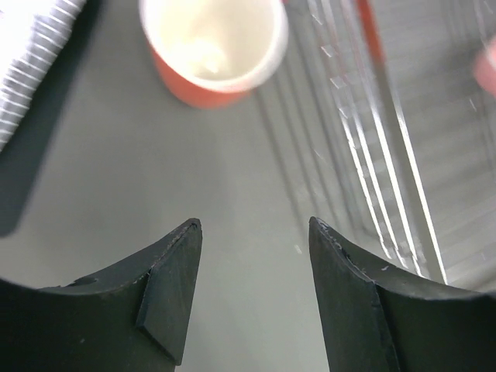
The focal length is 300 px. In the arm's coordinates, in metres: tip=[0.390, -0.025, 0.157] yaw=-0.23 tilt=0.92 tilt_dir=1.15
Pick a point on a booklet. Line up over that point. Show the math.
Booklet: pixel (36, 39)
Going straight down, the gripper lands at: (218, 211)
Gap right in the image ≈ -0.138 m
Gap up in the image ≈ 0.129 m
Image right, in the arm's axes = (cos(yaw), sin(yaw)) = (cos(-0.23), sin(-0.23)) = (0.974, -0.228)
Image up, in the arm's axes = (-sin(yaw), cos(yaw)) = (0.228, 0.974)
Move = gap right × image right + gap up × image up = -0.138 × (0.974, -0.228) + 0.129 × (0.228, 0.974) = (-0.105, 0.157) m
Goal = tip + move = (0.390, -0.025) + (-0.105, 0.157) = (0.285, 0.132) m
Distance to move = √((-0.105)² + 0.157²) = 0.189 m
Lined up to begin with (within 0.02 m)? 0.189 ≥ 0.02, so no
